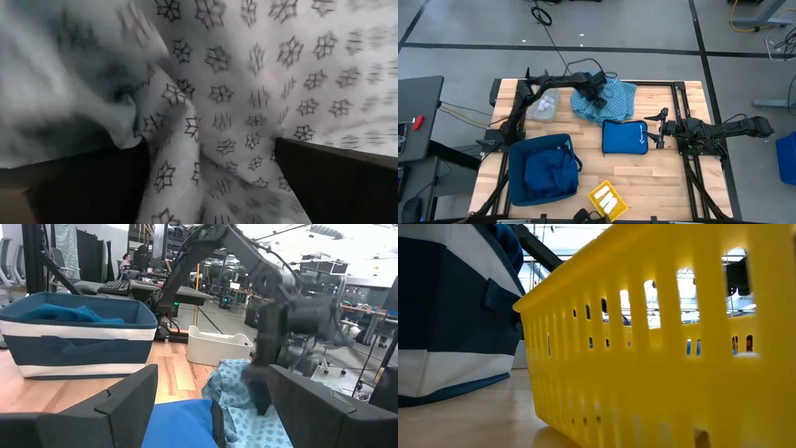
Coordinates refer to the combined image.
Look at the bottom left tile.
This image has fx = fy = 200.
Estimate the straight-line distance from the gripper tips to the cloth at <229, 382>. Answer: 27.5 centimetres.
